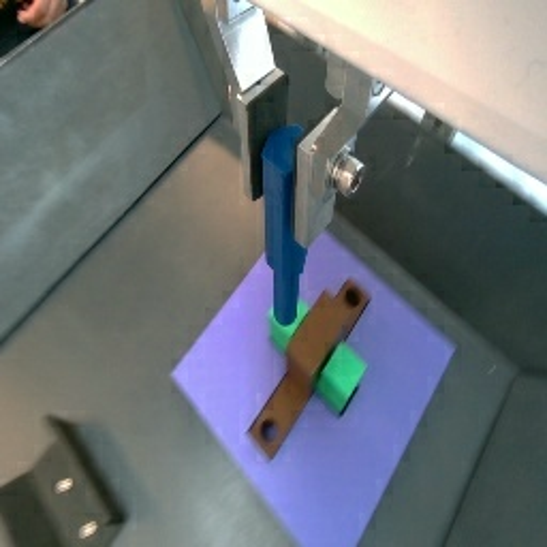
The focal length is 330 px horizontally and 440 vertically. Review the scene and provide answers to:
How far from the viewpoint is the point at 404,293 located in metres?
0.46

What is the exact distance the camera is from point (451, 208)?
38.7cm

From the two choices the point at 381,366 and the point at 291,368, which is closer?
the point at 291,368

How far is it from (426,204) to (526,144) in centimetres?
38.4

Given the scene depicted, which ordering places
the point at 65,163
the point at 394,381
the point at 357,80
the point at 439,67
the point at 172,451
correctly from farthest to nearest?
the point at 65,163, the point at 172,451, the point at 394,381, the point at 357,80, the point at 439,67

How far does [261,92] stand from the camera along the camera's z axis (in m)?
0.13

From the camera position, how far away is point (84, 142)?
1.613 feet

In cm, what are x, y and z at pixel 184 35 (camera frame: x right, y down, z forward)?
(-13.8, -29.7, 55.1)

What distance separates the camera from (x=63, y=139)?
18.83 inches

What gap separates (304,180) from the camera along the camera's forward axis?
0.386 ft

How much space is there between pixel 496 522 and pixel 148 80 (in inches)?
24.63

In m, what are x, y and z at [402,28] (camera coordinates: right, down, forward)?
(0.026, -0.035, 0.063)

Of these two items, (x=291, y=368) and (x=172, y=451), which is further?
(x=172, y=451)

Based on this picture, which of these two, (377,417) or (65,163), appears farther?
(65,163)

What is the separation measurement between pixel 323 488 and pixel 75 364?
340 mm

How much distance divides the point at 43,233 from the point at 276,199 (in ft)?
1.53

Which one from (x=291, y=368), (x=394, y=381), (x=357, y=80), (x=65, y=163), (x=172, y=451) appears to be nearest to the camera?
(x=357, y=80)

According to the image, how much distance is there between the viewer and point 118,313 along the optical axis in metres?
0.47

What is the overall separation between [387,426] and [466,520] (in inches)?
4.48

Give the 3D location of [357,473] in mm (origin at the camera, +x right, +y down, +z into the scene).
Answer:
(91, 151, 333)

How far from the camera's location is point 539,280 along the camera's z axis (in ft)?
1.16

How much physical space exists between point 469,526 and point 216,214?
1.410 ft

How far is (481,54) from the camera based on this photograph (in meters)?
0.06
